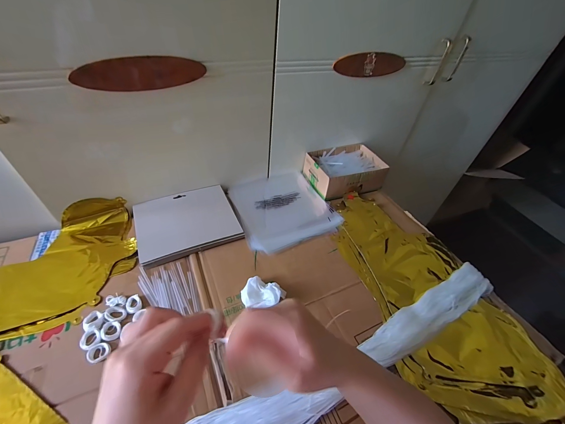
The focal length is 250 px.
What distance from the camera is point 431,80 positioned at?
0.666 m

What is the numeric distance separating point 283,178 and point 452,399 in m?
0.546

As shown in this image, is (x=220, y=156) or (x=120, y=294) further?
(x=220, y=156)

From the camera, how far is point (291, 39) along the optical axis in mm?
994

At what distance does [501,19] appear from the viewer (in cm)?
100.2

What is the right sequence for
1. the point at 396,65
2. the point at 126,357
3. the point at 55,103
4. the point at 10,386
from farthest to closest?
the point at 396,65, the point at 55,103, the point at 10,386, the point at 126,357

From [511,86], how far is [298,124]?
0.836 meters

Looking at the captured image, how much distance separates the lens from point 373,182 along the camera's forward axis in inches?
25.99

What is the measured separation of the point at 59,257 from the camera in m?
0.472

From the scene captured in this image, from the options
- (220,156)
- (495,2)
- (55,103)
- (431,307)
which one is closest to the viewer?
(431,307)

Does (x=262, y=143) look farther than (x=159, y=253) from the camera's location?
Yes

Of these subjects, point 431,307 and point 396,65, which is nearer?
point 431,307

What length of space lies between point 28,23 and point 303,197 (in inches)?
37.14

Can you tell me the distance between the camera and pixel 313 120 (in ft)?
2.459

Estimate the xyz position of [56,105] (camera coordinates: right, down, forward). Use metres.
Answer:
(-0.441, -0.208, 0.494)

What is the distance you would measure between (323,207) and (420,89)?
43.7 centimetres

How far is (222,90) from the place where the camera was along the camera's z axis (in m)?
0.666

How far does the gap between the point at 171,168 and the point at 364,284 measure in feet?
1.808

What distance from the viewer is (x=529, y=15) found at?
871mm

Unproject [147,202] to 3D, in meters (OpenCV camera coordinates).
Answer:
(-0.297, -0.020, 0.558)

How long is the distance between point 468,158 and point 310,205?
967 mm

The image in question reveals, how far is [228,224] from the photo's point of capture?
1.778 feet

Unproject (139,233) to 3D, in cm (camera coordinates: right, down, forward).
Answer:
(-28.1, 4.2, 49.9)
